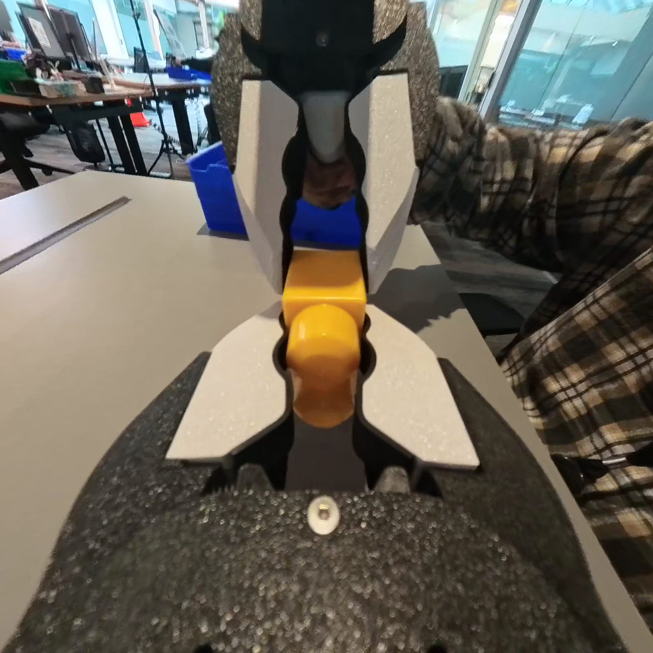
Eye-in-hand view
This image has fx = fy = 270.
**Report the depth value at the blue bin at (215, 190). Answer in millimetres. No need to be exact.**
approximately 417 millimetres

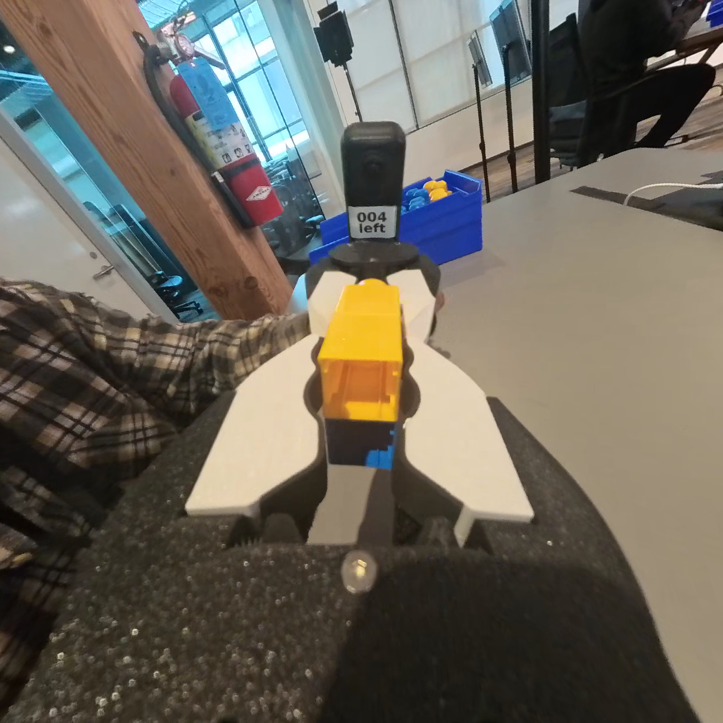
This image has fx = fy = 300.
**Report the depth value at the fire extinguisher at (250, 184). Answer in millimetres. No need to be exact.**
approximately 711 millimetres

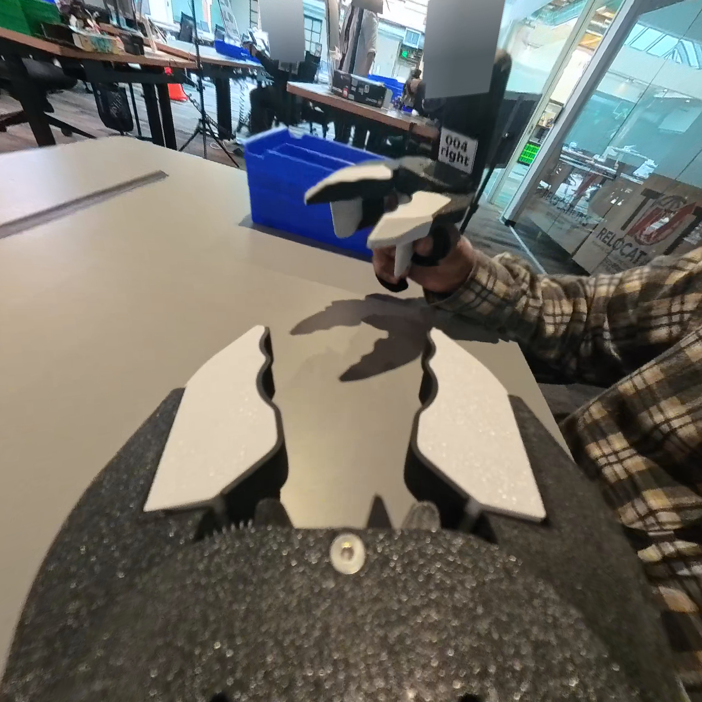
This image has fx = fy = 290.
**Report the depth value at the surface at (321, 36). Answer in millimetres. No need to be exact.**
approximately 3952 millimetres

